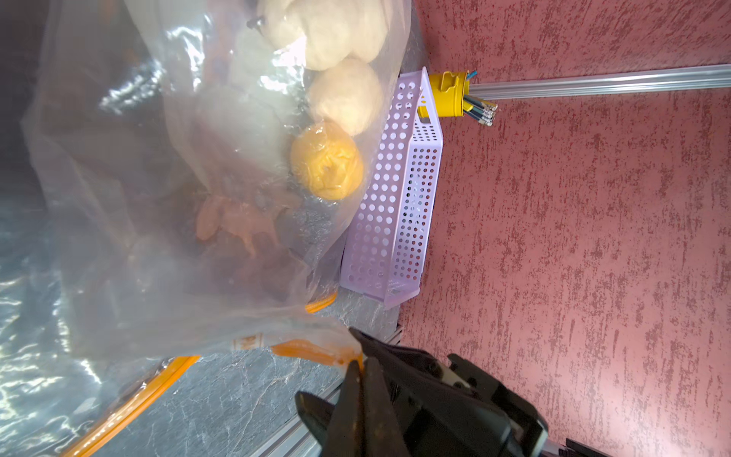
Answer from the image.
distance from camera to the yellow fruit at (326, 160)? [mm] 240 millimetres
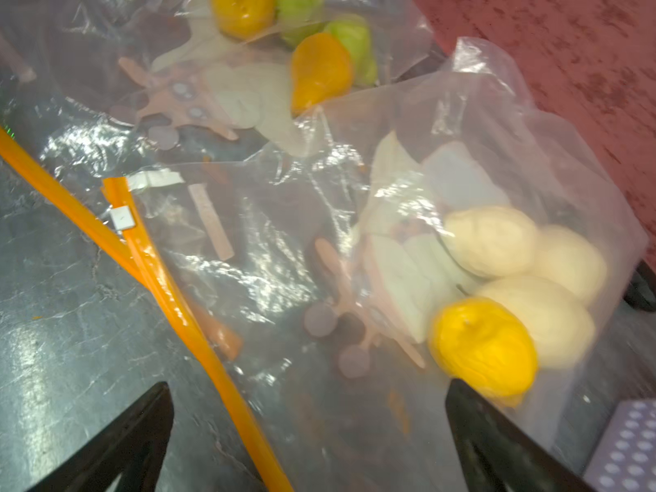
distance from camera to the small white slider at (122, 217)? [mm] 162 millimetres
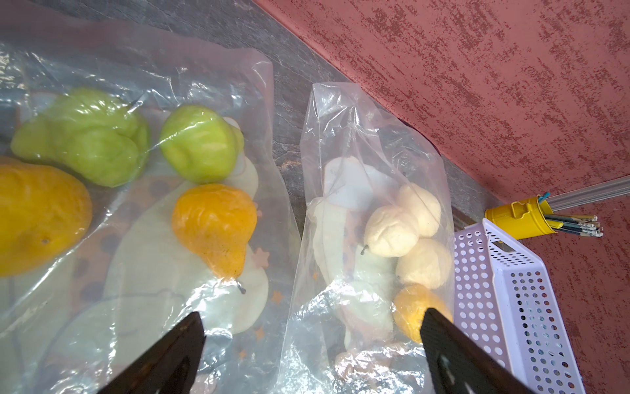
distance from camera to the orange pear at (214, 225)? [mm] 192 millimetres
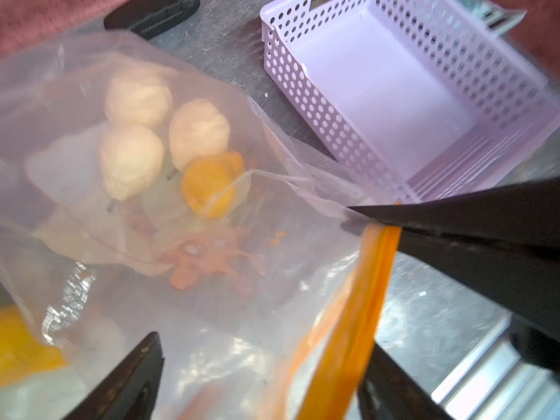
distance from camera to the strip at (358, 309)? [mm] 86 millimetres
